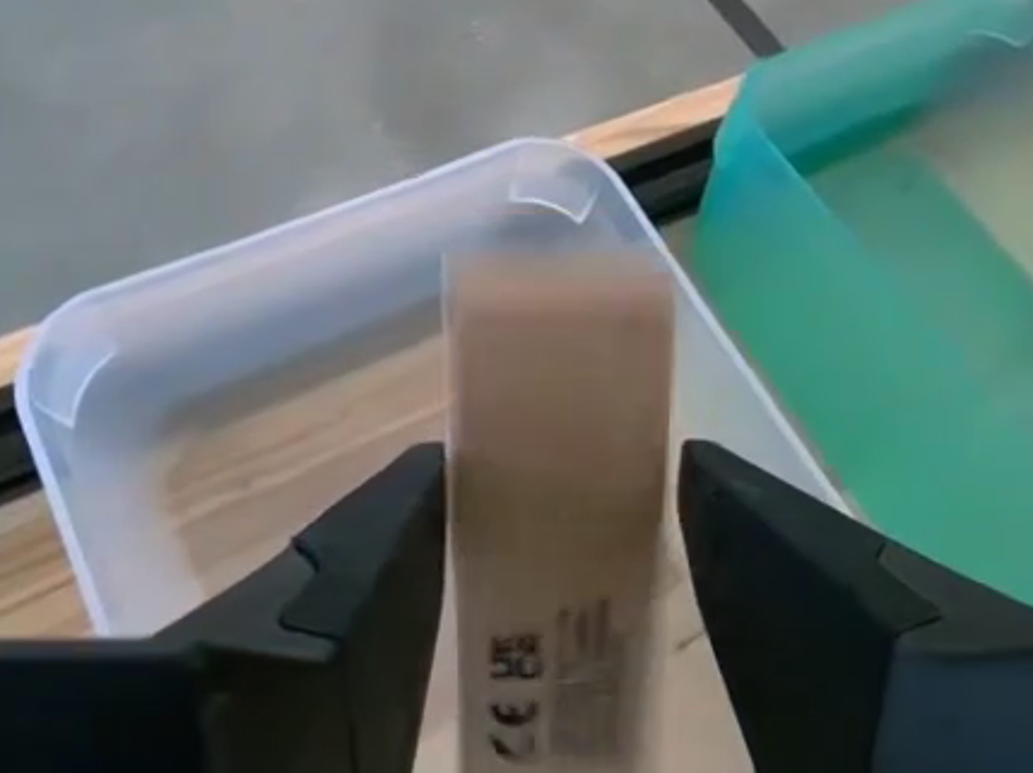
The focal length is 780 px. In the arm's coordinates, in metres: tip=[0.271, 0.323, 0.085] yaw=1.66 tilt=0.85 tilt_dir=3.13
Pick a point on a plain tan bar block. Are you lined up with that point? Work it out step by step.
Plain tan bar block: at (555, 437)
Going straight down, the gripper lands at: (573, 482)
Gap right in the picture ≈ -0.005 m
Gap up in the picture ≈ 0.001 m
Picture right, in the arm's axes = (cos(yaw), sin(yaw)) = (cos(1.66), sin(1.66)) = (-0.089, 0.996)
Picture up, in the arm's axes = (-sin(yaw), cos(yaw)) = (-0.996, -0.089)
Move = gap right · picture right + gap up · picture up = -0.005 · (-0.089, 0.996) + 0.001 · (-0.996, -0.089) = (-0.001, -0.005) m
New position = tip + move = (0.271, 0.323) + (-0.001, -0.005) = (0.270, 0.318) m
Distance to move = √((-0.001)² + (-0.005)²) = 0.005 m
Lined up (within 0.02 m)? 0.005 < 0.02, so yes
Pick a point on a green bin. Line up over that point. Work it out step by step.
Green bin: at (978, 268)
Going straight down, the gripper lands at: (573, 482)
Gap right in the picture ≈ 0.159 m
Gap up in the picture ≈ 0.109 m
Picture right, in the arm's axes = (cos(yaw), sin(yaw)) = (cos(1.66), sin(1.66)) = (-0.089, 0.996)
Picture up, in the arm's axes = (-sin(yaw), cos(yaw)) = (-0.996, -0.089)
Move = gap right · picture right + gap up · picture up = 0.159 · (-0.089, 0.996) + 0.109 · (-0.996, -0.089) = (-0.123, 0.149) m
New position = tip + move = (0.271, 0.323) + (-0.123, 0.149) = (0.148, 0.472) m
Distance to move = √((-0.123)² + 0.149²) = 0.193 m
Already lined up (within 0.02 m)? 0.193 ≥ 0.02, so no
